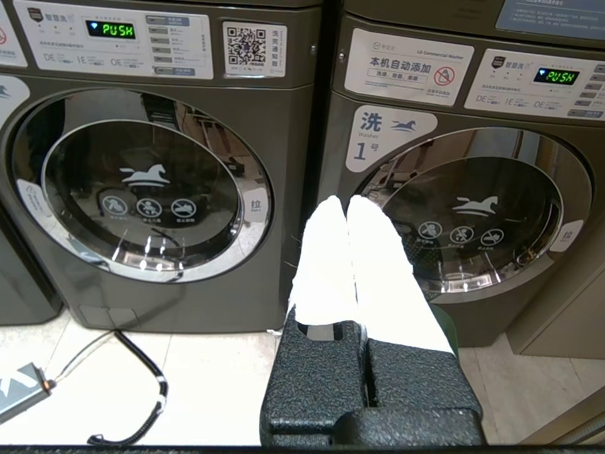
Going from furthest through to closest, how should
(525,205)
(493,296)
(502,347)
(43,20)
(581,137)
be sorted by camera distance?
(502,347)
(493,296)
(525,205)
(581,137)
(43,20)

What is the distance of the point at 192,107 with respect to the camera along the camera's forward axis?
0.730 meters

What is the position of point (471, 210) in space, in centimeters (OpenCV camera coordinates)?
(36.7, -3.5, 87.9)

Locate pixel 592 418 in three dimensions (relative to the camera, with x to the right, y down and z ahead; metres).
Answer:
(0.601, 0.398, 0.826)

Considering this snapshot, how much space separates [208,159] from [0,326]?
966 millimetres

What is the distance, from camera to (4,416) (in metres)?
1.078

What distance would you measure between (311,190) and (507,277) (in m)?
0.545

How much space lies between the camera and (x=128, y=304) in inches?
46.42

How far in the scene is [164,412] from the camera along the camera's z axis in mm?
1140

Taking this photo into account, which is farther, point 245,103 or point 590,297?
point 590,297

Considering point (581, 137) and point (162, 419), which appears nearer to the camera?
point (581, 137)

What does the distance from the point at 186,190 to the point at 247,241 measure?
0.196 metres

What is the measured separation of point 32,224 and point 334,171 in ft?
2.295

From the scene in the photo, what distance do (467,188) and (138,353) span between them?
104.5 centimetres

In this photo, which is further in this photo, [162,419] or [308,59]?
[162,419]

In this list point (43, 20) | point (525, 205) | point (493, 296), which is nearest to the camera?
point (43, 20)

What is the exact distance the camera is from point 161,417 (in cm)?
113.2

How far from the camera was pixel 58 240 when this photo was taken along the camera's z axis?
3.173 ft

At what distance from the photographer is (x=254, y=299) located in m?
1.191

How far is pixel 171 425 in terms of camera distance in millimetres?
1118

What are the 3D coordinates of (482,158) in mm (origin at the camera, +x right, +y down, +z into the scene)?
(346, -132, 778)

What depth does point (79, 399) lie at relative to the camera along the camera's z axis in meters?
1.146

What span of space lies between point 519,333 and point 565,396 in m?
0.223
